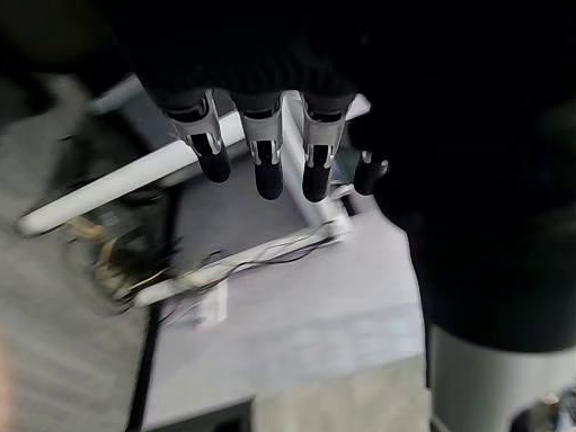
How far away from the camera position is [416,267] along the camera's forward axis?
0.248ft

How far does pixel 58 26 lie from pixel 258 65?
0.733 meters

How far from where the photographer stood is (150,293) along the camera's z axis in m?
0.994

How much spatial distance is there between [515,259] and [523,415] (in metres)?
0.047

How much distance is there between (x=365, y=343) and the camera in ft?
2.527

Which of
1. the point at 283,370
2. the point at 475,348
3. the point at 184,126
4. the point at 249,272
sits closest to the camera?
the point at 475,348

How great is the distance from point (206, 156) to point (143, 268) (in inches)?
38.60

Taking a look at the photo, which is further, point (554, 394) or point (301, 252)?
point (301, 252)

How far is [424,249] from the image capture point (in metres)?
0.069

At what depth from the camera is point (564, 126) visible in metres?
0.048

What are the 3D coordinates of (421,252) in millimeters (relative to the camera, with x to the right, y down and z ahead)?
(27, 8, 71)

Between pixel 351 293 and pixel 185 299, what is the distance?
1.623 ft

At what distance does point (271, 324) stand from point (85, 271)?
0.497 m

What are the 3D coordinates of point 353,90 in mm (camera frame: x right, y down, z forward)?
(12, -22, 64)

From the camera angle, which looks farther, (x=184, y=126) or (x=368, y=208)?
(x=368, y=208)

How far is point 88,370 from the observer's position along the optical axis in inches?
31.67

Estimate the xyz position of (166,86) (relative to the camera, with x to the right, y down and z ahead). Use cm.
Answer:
(-2.5, -2.7, 7.6)

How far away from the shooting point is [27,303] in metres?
0.749

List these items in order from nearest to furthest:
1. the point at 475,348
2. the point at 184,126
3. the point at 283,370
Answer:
the point at 475,348, the point at 184,126, the point at 283,370

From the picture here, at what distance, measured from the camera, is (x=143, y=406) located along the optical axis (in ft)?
2.781

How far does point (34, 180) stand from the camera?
0.898 metres

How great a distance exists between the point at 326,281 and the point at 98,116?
38.19 inches
